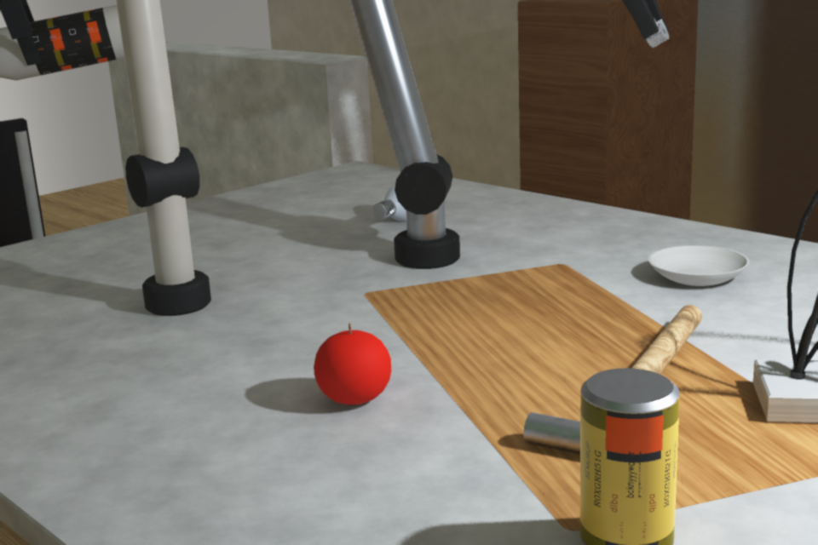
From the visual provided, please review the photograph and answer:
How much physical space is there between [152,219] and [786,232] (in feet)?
8.33

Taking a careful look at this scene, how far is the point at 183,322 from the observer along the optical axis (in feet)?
4.00

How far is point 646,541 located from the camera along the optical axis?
709 mm

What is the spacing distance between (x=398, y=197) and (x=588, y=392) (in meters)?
0.68

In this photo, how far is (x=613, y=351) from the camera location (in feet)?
3.53

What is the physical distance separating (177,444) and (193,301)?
344 millimetres

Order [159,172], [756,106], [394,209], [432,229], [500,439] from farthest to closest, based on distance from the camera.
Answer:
1. [756,106]
2. [394,209]
3. [432,229]
4. [159,172]
5. [500,439]

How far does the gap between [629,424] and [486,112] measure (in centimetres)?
432.5

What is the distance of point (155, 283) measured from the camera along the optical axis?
1250mm

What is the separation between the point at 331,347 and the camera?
959mm

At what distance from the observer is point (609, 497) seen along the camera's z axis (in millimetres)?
704

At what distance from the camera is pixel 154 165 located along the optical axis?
3.906 ft

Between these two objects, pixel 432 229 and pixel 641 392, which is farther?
pixel 432 229

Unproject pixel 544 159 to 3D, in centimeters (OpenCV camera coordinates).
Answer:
(36.5, -30.6, 281.4)

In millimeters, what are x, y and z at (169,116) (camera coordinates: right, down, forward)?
(-275, -179, 1192)

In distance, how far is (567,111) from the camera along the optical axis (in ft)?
8.91

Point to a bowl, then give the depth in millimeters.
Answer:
(698,264), 1310 millimeters

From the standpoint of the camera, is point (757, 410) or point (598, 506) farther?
point (757, 410)
